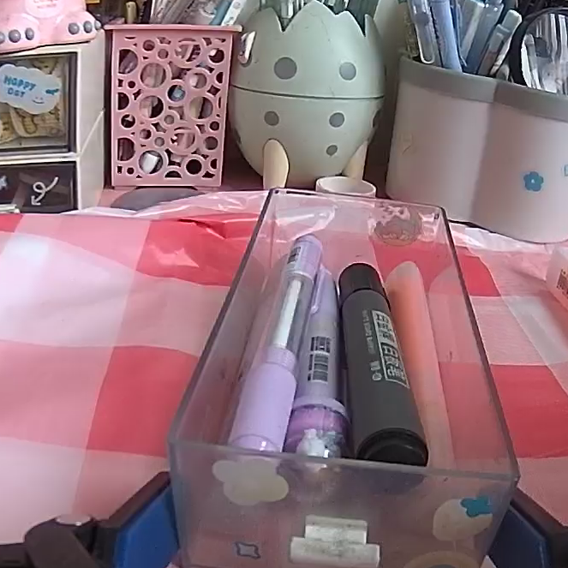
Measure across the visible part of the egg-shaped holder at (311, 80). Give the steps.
Actual span: about 8.6 cm
Edges: (231, 95), (384, 95)
Span in pixels = 384 - 231 = 153 px
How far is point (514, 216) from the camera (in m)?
0.339
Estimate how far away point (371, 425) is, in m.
0.157
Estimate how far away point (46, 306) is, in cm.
22.4
